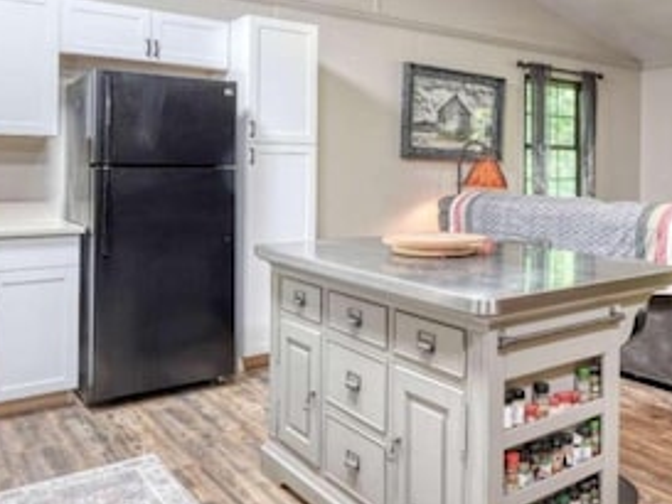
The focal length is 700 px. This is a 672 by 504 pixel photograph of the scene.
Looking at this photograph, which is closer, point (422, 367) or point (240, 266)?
point (422, 367)

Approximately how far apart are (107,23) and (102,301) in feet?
4.97

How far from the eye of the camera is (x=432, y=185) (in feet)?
18.9

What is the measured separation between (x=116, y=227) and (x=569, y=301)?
2615mm

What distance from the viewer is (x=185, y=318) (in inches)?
160

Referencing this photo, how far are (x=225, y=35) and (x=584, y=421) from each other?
333 cm

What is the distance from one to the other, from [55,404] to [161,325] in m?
0.61

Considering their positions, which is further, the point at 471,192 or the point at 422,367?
the point at 471,192

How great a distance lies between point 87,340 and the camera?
3921mm

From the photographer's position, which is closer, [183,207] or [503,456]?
[503,456]

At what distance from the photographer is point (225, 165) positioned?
404cm

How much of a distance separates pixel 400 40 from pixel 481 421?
419cm

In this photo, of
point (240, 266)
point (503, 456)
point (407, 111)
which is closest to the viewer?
point (503, 456)

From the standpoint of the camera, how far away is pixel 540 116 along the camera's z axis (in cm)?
619

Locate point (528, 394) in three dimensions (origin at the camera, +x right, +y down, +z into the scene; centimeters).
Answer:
(54, 39, 193)

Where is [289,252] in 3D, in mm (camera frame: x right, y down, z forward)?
(-148, -12, 2681)

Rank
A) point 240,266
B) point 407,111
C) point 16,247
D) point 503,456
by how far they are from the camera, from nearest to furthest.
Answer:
point 503,456
point 16,247
point 240,266
point 407,111

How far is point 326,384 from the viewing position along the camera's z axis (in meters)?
2.54

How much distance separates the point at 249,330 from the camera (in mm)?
4470

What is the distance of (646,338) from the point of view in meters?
3.67

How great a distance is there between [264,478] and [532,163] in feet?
13.8

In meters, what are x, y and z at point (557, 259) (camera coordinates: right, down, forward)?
(0.77, 0.03, 2.35)

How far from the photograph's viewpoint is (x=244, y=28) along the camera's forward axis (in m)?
4.30
